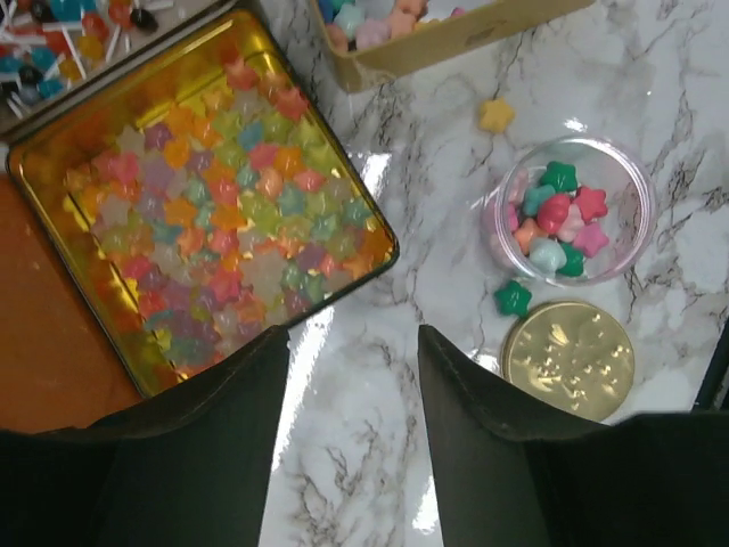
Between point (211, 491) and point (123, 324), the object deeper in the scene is point (123, 324).
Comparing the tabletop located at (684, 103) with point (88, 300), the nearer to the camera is point (88, 300).
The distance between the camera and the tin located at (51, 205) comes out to 272mm.
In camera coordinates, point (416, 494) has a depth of 299mm.
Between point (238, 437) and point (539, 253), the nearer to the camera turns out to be point (238, 437).
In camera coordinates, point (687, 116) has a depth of 296mm.
